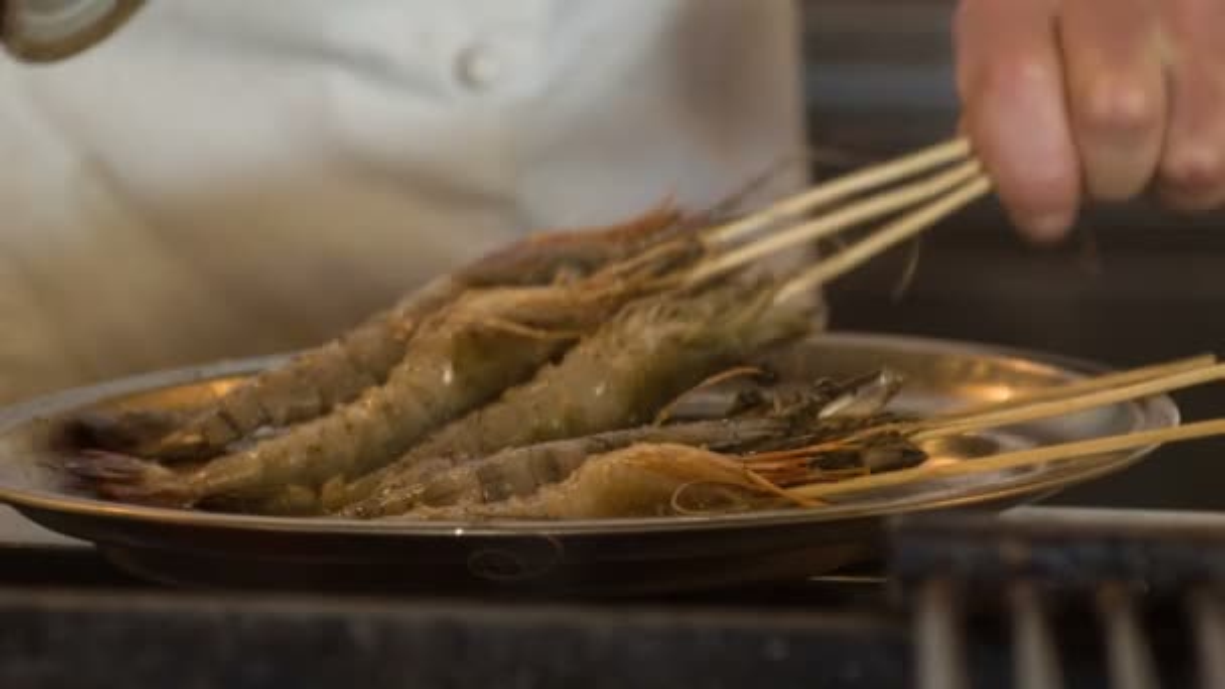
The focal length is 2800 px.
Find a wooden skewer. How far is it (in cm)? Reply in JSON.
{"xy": [837, 222], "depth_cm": 68.1}
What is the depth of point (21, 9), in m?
0.567
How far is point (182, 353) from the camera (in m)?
0.849
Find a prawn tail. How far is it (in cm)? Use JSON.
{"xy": [129, 480], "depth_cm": 61.2}
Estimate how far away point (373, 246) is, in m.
0.838
